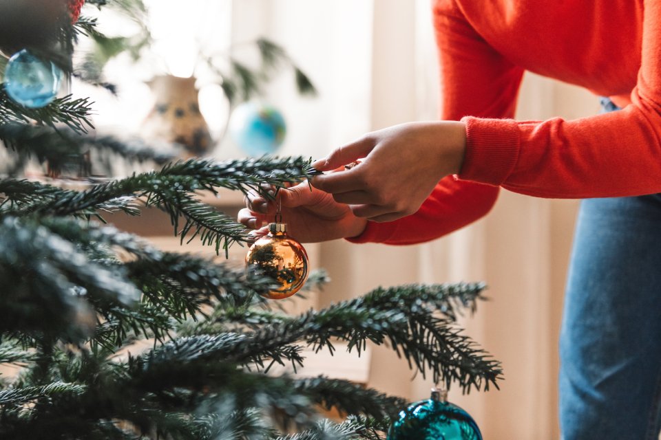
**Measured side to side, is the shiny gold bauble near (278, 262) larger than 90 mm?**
no

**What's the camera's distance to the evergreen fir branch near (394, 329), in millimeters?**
820 mm

